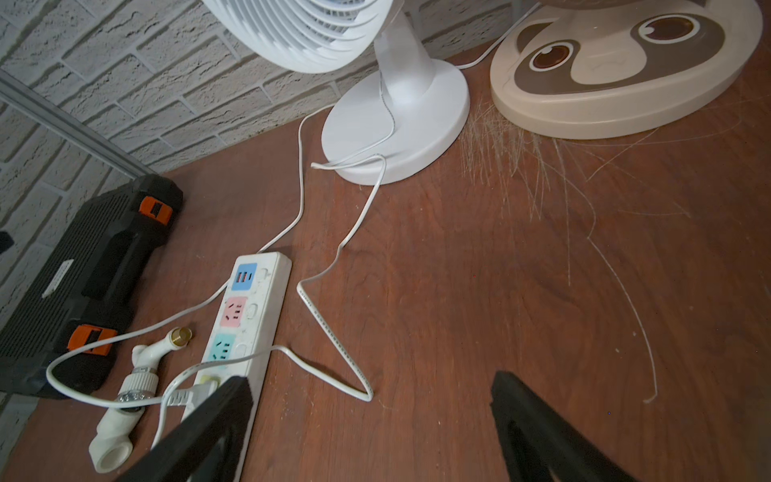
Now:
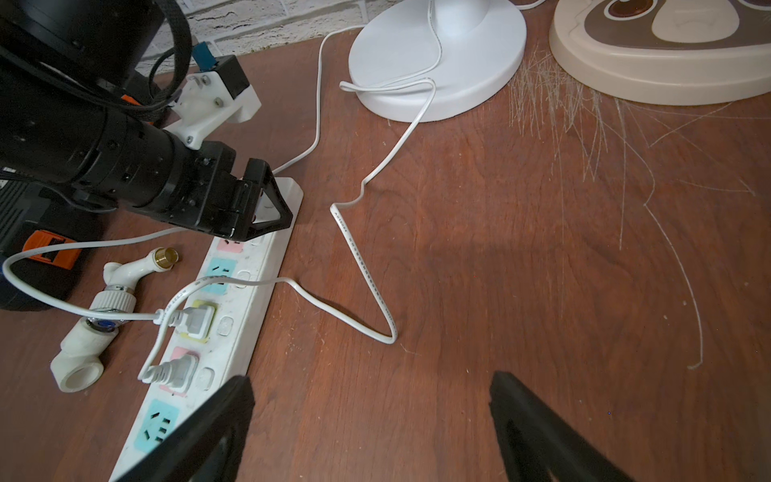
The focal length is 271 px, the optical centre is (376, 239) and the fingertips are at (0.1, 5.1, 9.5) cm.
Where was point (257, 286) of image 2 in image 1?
[252, 358]
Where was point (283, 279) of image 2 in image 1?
[276, 347]
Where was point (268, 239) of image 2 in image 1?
[260, 311]
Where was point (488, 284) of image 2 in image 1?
[453, 333]
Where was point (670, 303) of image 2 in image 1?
[620, 335]
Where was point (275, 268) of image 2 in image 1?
[269, 337]
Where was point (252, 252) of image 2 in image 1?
[248, 325]
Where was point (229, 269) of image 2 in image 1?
[229, 343]
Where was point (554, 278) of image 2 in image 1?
[511, 320]
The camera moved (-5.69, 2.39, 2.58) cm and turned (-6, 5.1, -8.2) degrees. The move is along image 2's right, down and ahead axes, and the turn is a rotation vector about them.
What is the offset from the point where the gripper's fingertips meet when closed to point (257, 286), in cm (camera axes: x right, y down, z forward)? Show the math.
Match in image 1: (252, 358)
Lens distortion: small
With the camera's turn undone = (252, 358) rotated by (6, -5.1, 8.2) degrees = (213, 310)
Disparity in x = 213 - 257 = -44 px
Pixels from centre = 213 - 376 = -163 px
Depth = (focal length × move right - pixels from centre × move ahead) / disparity = (271 × (-5.69) - (-163) × 2.58) / (-44) = (-1541.99 - (-420.54)) / (-44) = -1121.45 / (-44) = 25.5 cm
Right of the camera ≈ -11.2 cm
Down from the camera ≈ 4.2 cm
From the fingertips = (right, down, depth) - fingertips = (-11.2, 4.2, 25.5) - (0.1, 5.1, 9.5) = (-11.3, -0.9, 16.0) cm
Would closing now pinch that exact spot? no
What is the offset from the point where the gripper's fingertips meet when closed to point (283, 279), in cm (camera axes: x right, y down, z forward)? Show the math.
Match in image 1: (276, 347)
Lens distortion: small
With the camera's turn undone = (276, 347) rotated by (6, -5.1, 8.2) degrees = (239, 302)
Disparity in x = 239 - 283 = -44 px
Pixels from centre = 239 - 376 = -137 px
Depth = (focal length × move right - pixels from centre × move ahead) / disparity = (271 × (-5.69) - (-137) × 2.58) / (-44) = (-1541.99 - (-353.46)) / (-44) = -1188.53 / (-44) = 27.0 cm
Right of the camera ≈ -9.3 cm
Down from the camera ≈ 3.8 cm
From the fingertips = (right, down, depth) - fingertips = (-9.3, 3.8, 27.0) - (0.1, 5.1, 9.5) = (-9.4, -1.3, 17.5) cm
Would closing now pinch that exact spot? no
